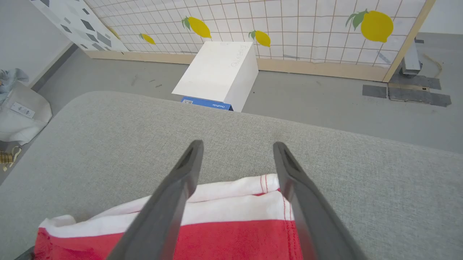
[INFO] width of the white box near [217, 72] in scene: 26.6 centimeters
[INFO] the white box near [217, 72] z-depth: 63.7 centimeters
